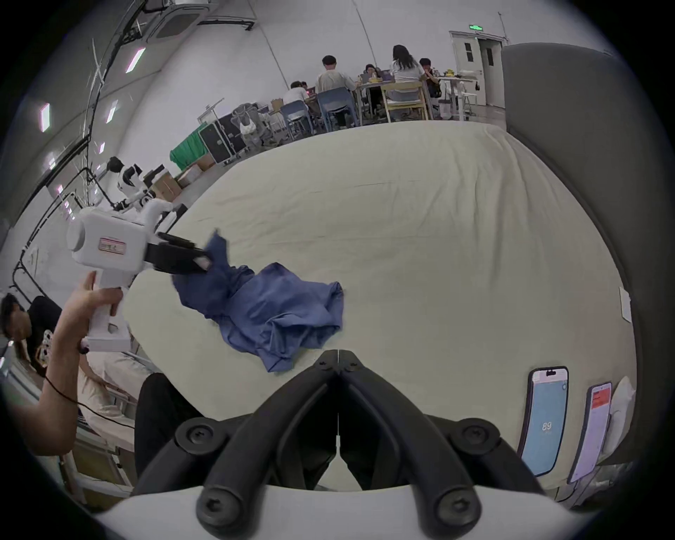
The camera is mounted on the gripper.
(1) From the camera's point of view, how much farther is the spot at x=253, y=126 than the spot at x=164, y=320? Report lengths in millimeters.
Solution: About 2287 mm
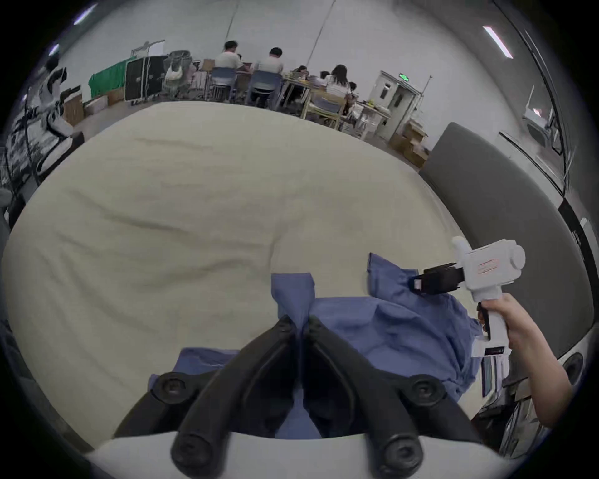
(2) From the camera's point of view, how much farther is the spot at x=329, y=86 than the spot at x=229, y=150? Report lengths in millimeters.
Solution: About 1421 mm
